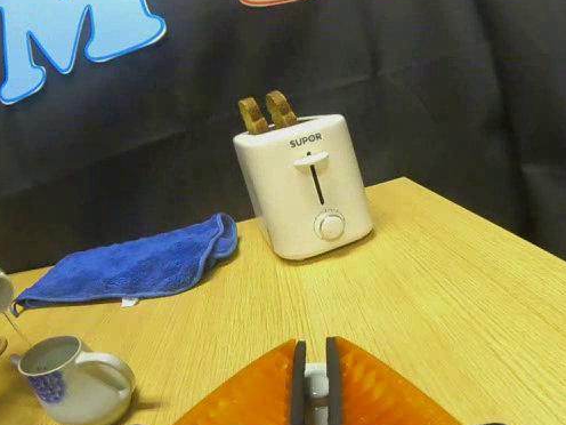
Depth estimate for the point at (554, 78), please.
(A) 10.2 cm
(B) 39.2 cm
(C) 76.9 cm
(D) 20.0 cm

B

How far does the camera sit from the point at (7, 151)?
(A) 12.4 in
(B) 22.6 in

B

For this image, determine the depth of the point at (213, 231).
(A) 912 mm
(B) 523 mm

B

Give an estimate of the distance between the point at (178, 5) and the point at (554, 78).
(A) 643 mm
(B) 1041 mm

A

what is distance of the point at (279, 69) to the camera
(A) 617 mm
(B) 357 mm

A

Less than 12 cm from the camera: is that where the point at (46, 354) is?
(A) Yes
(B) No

B

